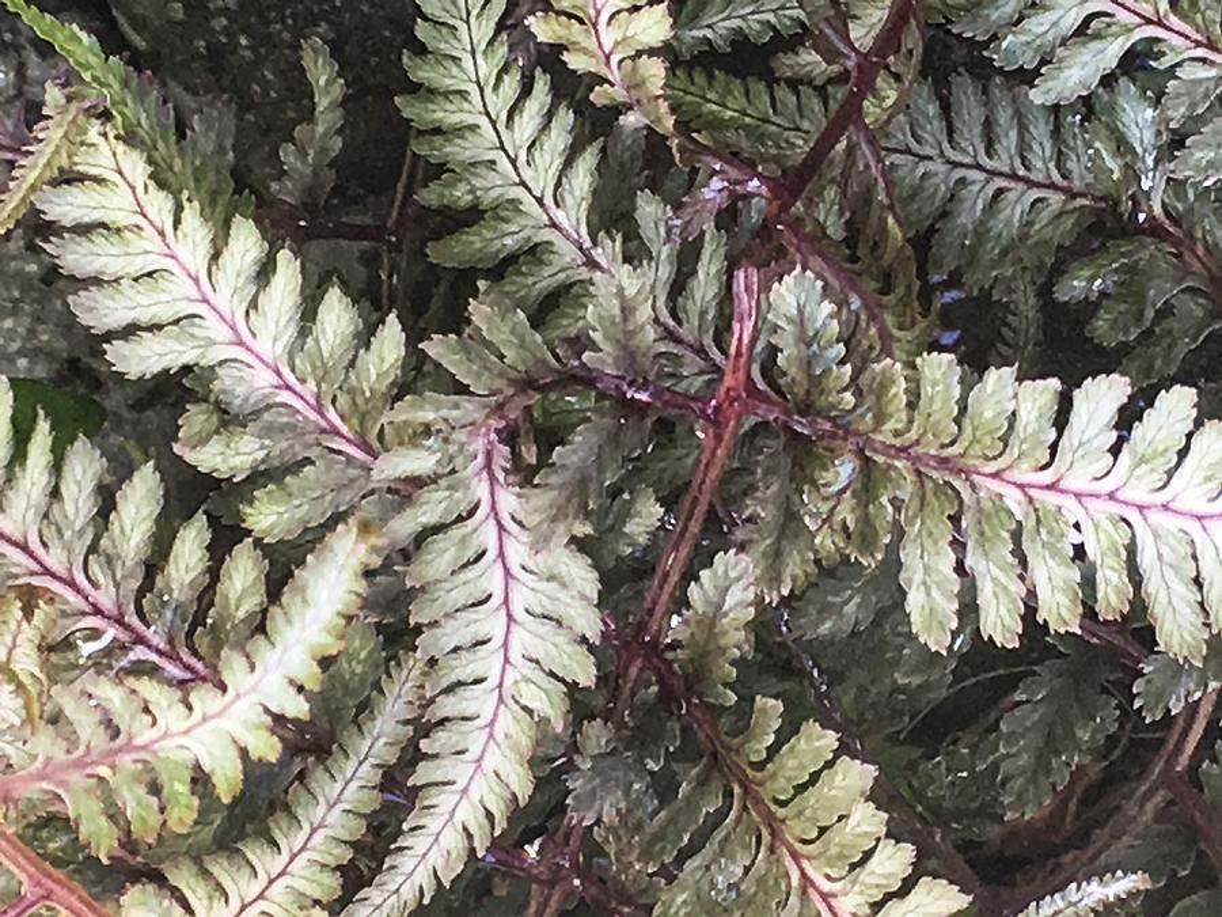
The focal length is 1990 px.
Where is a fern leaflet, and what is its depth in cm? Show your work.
Location: (226, 337)
Endpoints: (75, 158), (364, 488)
Apparent size = √((364 - 75)² + (488 - 158)²) = 439 px
Actual size ≈ 7.5 cm
Depth = focal length · actual size / apparent size = 1990 · 7.5 / 439 = 34.0 cm
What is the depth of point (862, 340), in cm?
35.3
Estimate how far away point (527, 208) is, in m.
0.358
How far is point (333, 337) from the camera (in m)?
0.343
